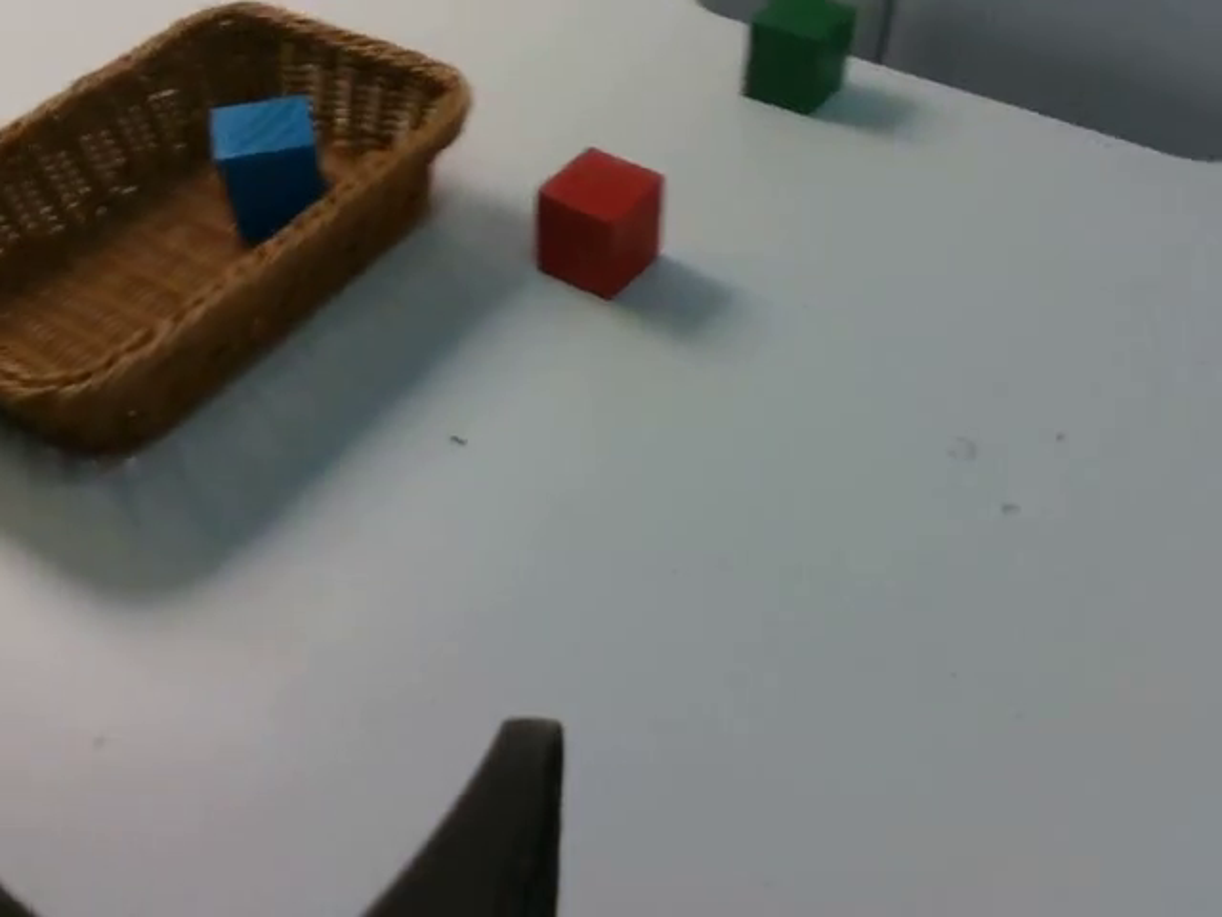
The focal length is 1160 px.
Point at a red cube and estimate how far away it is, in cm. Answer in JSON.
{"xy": [602, 224], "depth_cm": 58.5}
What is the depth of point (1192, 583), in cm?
48.7
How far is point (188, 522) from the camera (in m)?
0.51
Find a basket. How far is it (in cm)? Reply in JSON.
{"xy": [365, 182], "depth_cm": 57.7}
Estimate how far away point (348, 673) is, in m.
0.46
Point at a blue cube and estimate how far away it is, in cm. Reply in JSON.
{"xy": [264, 161], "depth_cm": 59.7}
